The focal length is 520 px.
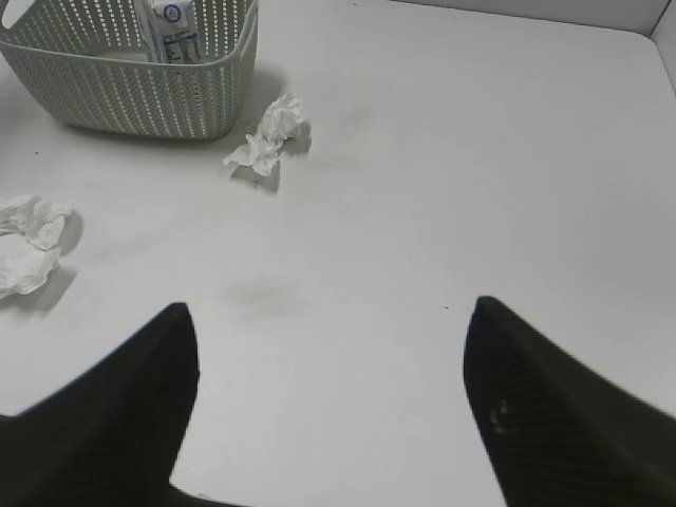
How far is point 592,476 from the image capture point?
0.069m

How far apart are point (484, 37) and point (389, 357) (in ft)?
1.373

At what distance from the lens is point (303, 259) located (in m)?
0.391

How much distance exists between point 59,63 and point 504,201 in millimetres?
370

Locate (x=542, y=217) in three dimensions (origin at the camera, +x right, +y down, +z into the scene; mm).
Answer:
(164, -14, 423)

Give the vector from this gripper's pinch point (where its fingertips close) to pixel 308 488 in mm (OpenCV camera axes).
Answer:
(-16, 115, 168)

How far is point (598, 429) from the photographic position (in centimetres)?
7.1

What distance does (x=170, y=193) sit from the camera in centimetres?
43.2

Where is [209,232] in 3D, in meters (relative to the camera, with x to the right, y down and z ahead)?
(-0.102, -0.001, 0.406)

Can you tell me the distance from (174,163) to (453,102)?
27.4 cm

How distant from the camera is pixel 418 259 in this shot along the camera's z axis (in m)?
0.392

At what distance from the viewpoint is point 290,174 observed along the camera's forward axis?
1.471 ft

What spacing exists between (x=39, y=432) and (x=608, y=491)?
75mm

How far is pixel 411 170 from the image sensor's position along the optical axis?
45.5cm

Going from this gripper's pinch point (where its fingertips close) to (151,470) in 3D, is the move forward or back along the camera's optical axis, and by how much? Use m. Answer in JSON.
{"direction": "back", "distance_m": 0.027}

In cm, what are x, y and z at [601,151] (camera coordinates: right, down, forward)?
(23.7, -7.5, 47.5)

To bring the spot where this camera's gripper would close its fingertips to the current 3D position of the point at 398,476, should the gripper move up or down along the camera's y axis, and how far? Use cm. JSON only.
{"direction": "down", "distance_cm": 11.1}

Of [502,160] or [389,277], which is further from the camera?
[502,160]

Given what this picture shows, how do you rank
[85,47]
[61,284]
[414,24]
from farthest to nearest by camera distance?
[414,24]
[85,47]
[61,284]

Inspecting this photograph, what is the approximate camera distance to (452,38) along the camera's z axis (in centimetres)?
59.1

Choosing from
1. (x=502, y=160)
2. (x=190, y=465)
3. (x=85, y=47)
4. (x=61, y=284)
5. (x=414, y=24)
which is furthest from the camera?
(x=414, y=24)

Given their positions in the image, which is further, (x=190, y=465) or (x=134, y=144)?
(x=134, y=144)

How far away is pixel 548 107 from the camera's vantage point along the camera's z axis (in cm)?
51.4

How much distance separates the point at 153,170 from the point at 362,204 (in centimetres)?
18.4

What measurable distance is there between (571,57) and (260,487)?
52.8 centimetres

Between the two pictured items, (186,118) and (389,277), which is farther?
(186,118)

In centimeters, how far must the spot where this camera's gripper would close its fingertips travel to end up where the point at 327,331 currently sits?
23.4
